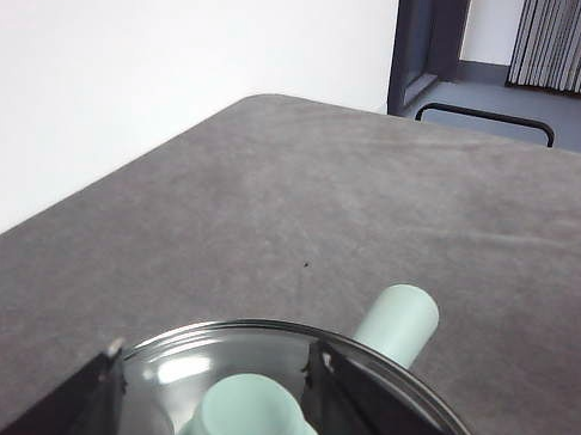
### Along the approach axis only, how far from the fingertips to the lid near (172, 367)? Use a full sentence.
Depth-wise, along the approach, the lid near (172, 367) lies in front of the fingers by 9.1 centimeters.

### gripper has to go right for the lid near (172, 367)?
Nope

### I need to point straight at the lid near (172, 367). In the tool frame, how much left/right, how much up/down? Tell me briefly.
Shift 2.0 centimeters to the left and 6.5 centimeters down.

